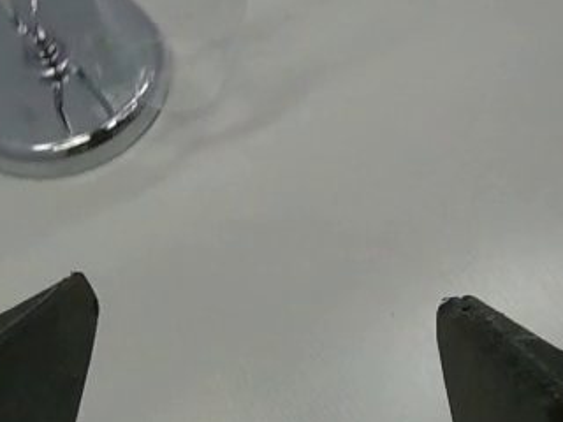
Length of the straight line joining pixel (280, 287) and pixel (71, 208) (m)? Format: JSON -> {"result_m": 0.133}
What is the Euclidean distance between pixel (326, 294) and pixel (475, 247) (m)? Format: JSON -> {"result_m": 0.092}
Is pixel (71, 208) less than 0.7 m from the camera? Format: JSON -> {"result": true}
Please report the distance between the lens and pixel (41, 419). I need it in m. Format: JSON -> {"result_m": 0.121}
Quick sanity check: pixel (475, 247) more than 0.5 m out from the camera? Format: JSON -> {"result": false}
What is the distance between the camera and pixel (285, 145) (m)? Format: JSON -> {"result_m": 0.429}
